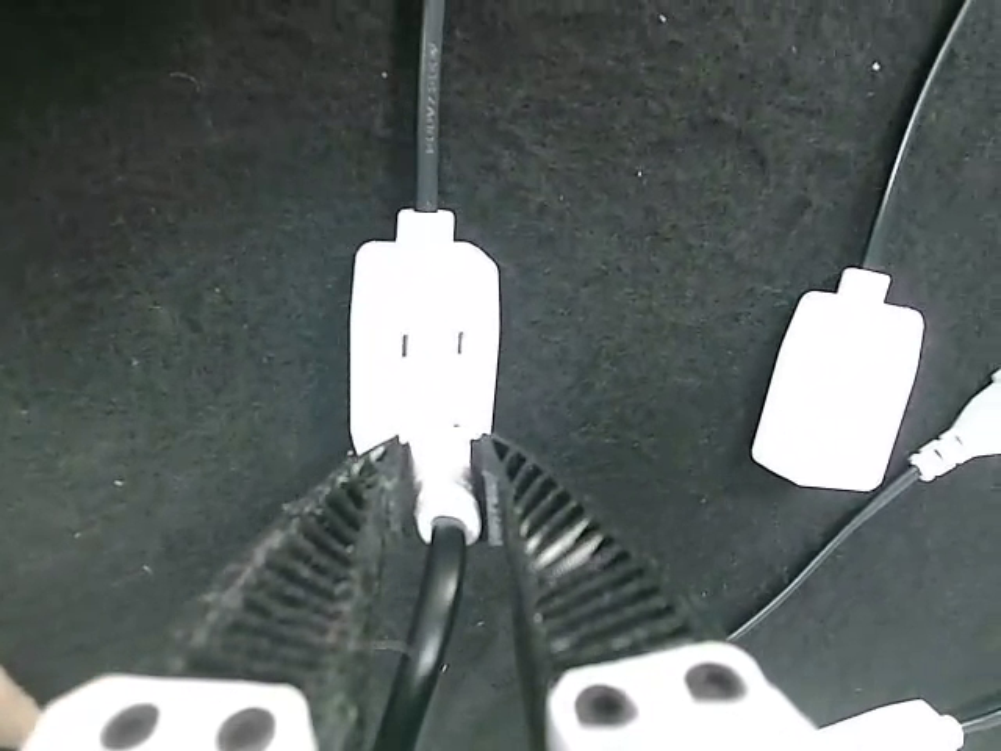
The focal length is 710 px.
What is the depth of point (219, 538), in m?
0.170
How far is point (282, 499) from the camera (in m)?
0.170
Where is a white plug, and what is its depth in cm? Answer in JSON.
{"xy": [975, 434], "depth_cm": 21.3}
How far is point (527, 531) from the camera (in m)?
0.106
